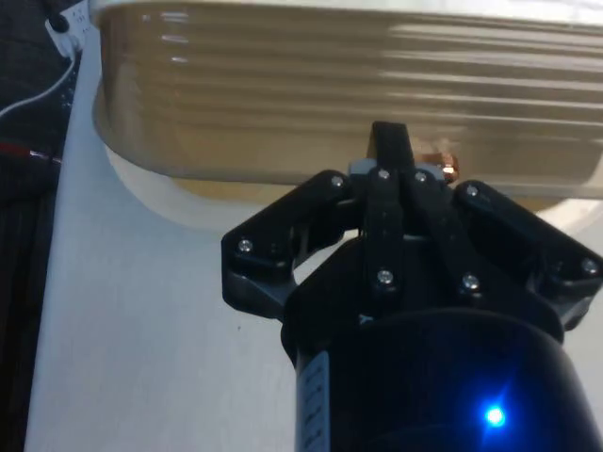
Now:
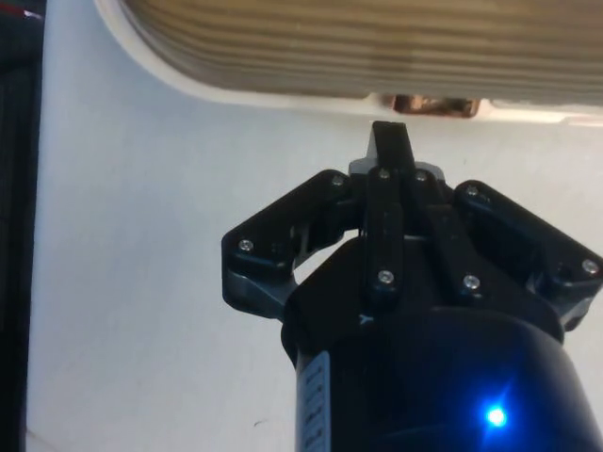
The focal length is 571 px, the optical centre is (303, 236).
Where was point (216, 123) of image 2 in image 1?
[204, 245]
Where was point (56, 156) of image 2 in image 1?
[63, 277]
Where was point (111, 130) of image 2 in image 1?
[114, 253]
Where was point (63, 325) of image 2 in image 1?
[58, 433]
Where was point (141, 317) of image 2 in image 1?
[131, 424]
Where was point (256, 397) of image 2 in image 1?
out of view
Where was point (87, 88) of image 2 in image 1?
[95, 218]
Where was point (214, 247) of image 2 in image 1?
[200, 354]
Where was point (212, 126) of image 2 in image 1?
[200, 248]
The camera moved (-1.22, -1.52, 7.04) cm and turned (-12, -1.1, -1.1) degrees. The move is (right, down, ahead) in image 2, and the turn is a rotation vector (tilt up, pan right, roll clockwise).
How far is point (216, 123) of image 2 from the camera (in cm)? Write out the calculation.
In image 1: (204, 245)
Lens distortion: small
Corrected for the turn = (204, 245) rotated by (12, 1.1, 1.1) degrees = (215, 122)
Parallax in x = 215 - 216 = -1 px, too small to triangulate
Depth ≈ 45.5 cm
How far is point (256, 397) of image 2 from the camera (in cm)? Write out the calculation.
In image 1: out of view, so can't triangulate
Depth ≈ 55.4 cm
